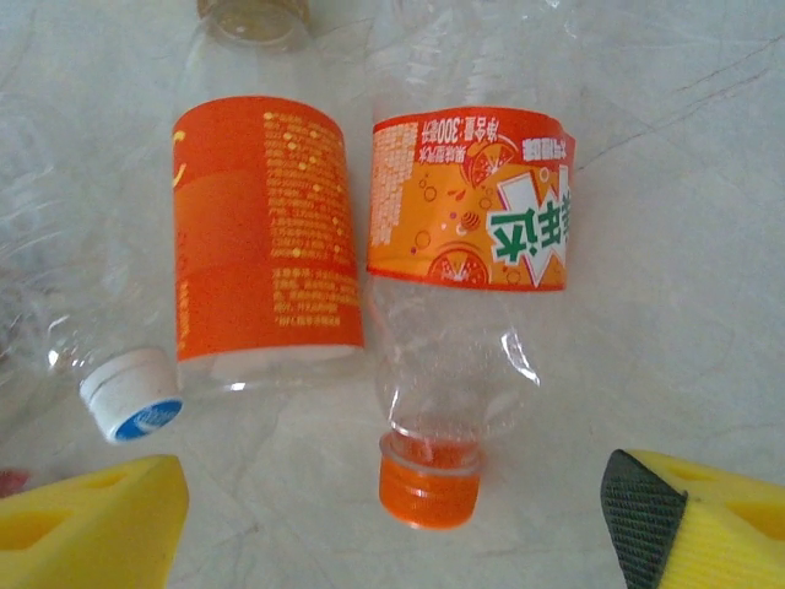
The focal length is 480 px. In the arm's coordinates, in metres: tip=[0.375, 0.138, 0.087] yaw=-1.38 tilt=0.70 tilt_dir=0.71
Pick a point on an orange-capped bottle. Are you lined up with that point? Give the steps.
Orange-capped bottle: at (466, 258)
Spot straight below the gripper: (455, 441)
Error right in the image ≈ 0.011 m
Error up in the image ≈ 0.045 m
Image right, in the arm's axes = (cos(yaw), sin(yaw)) = (cos(-1.38), sin(-1.38)) = (0.190, -0.982)
Image up, in the arm's axes = (-sin(yaw), cos(yaw)) = (0.982, 0.190)
Move = error right · image right + error up · image up = 0.011 · (0.190, -0.982) + 0.045 · (0.982, 0.190) = (0.046, -0.002) m
Goal = tip + move = (0.375, 0.138) + (0.046, -0.002) = (0.421, 0.136) m
Distance to move = √(0.046² + (-0.002)²) = 0.046 m
Lined up (within 0.02 m)? 0.046 ≥ 0.02, so no
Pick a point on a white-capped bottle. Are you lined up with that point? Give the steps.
White-capped bottle: at (264, 233)
Spot straight below the gripper: (455, 441)
Error right in the image ≈ -0.046 m
Error up in the image ≈ 0.058 m
Image right, in the arm's axes = (cos(yaw), sin(yaw)) = (cos(-1.38), sin(-1.38)) = (0.190, -0.982)
Image up, in the arm's axes = (-sin(yaw), cos(yaw)) = (0.982, 0.190)
Move = error right · image right + error up · image up = -0.046 · (0.190, -0.982) + 0.058 · (0.982, 0.190) = (0.048, 0.056) m
Goal = tip + move = (0.375, 0.138) + (0.048, 0.056) = (0.423, 0.194) m
Distance to move = √(0.048² + 0.056²) = 0.074 m
Lined up (within 0.02 m)? 0.074 ≥ 0.02, so no
